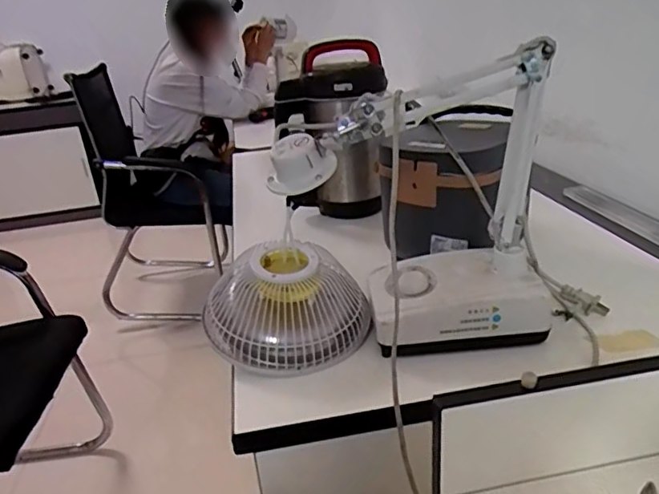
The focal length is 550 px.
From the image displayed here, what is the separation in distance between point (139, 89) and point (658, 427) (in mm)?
2277

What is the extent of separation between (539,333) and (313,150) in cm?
32.0

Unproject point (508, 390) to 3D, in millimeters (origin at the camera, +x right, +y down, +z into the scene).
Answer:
(136, 109, 416)

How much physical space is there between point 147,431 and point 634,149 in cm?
203.6

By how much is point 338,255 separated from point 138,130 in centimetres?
168.2

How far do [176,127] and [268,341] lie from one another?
5.897ft

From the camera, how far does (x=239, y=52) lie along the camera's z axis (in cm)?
233.8

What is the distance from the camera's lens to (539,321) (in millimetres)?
606

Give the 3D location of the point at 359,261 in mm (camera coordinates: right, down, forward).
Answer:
(57, 28, 1037)

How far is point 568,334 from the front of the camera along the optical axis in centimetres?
61.2

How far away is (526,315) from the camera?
60.0 cm

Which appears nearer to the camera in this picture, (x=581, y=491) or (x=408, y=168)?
(x=581, y=491)

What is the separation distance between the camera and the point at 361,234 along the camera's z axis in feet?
3.446

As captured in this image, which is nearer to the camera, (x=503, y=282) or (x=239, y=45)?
(x=503, y=282)

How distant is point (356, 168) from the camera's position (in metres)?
1.006

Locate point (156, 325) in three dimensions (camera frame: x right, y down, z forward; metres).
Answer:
(-0.756, 0.342, 2.400)

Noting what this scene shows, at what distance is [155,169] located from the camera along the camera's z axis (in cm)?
212.1

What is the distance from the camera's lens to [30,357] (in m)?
1.247

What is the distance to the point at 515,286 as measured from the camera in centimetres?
61.1

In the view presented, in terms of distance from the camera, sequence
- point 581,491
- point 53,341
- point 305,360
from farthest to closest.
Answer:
point 53,341, point 305,360, point 581,491

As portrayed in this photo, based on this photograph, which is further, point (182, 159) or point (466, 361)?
point (182, 159)

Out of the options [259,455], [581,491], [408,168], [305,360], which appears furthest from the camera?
[408,168]

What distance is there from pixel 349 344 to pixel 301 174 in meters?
0.202
